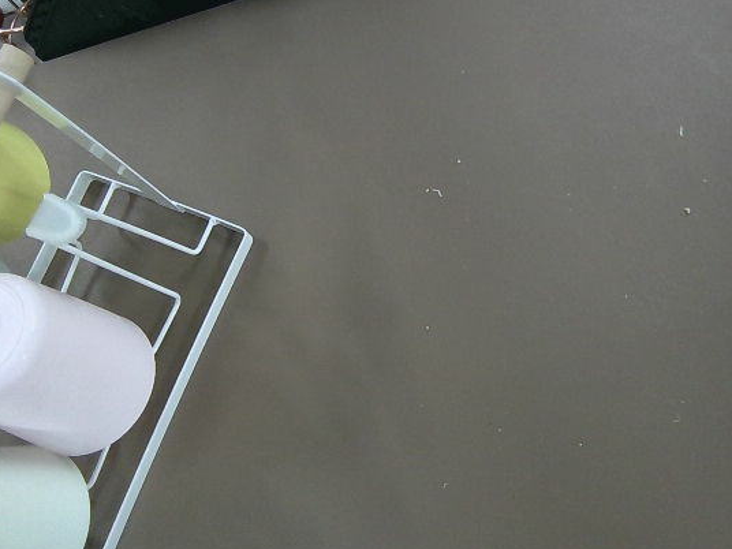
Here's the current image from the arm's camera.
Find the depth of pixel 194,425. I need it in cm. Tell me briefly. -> Pixel 194,425 has a depth from the camera of 40.8 cm.
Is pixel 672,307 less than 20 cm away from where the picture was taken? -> No
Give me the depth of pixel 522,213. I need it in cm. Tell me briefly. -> From the viewpoint of this photo, pixel 522,213 is 41.3 cm away.
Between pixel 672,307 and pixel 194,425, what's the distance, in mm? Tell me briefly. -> The real-world distance between pixel 672,307 and pixel 194,425 is approximately 308 mm.
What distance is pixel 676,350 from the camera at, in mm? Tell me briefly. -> From the viewpoint of this photo, pixel 676,350 is 380 mm away.
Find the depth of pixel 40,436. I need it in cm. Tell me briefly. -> Pixel 40,436 lies at roughly 29.5 cm from the camera.
